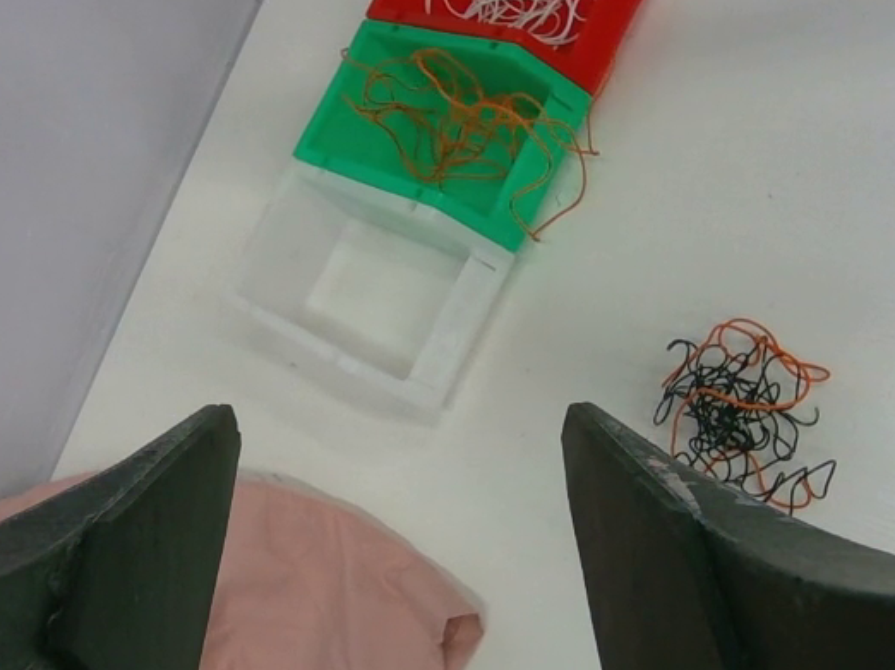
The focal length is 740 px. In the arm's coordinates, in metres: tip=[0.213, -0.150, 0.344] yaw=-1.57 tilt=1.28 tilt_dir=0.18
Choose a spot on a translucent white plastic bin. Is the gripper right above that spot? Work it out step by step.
Translucent white plastic bin: pixel (367, 278)
Spot straight below the gripper: (702, 526)
Error right in the image ≈ -0.225 m
Error up in the image ≈ 0.200 m
Image right, in the arm's axes = (cos(yaw), sin(yaw)) = (cos(-1.57), sin(-1.57)) = (0.001, -1.000)
Image up, in the arm's axes = (-sin(yaw), cos(yaw)) = (1.000, 0.001)
Move = error right * image right + error up * image up = -0.225 * (0.001, -1.000) + 0.200 * (1.000, 0.001) = (0.200, 0.225) m
Goal = tip + move = (0.213, -0.150) + (0.200, 0.225) = (0.413, 0.075) m
Length of the move = sqrt(0.200^2 + 0.225^2) = 0.301 m
Lined up (within 0.02 m)? 0.301 >= 0.02, so no
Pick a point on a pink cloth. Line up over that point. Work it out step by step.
Pink cloth: pixel (343, 636)
Spot straight below the gripper: (702, 526)
Error right in the image ≈ -0.231 m
Error up in the image ≈ -0.062 m
Image right, in the arm's axes = (cos(yaw), sin(yaw)) = (cos(-1.57), sin(-1.57)) = (0.001, -1.000)
Image up, in the arm's axes = (-sin(yaw), cos(yaw)) = (1.000, 0.001)
Move = error right * image right + error up * image up = -0.231 * (0.001, -1.000) + (-0.062) * (1.000, 0.001) = (-0.062, 0.231) m
Goal = tip + move = (0.213, -0.150) + (-0.062, 0.231) = (0.151, 0.081) m
Length of the move = sqrt((-0.062)^2 + 0.231^2) = 0.239 m
Lined up already (within 0.02 m)? 0.239 >= 0.02, so no
